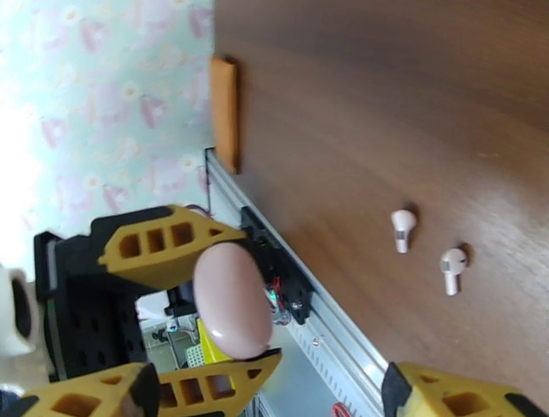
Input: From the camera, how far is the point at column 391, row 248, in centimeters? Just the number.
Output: 25.6
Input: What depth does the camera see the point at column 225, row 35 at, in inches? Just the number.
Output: 18.7
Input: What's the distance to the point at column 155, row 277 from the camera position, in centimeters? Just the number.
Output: 15.4
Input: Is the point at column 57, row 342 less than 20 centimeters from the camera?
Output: Yes
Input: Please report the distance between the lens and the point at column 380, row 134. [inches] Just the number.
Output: 9.5
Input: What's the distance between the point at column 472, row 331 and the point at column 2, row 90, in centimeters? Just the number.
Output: 73.7
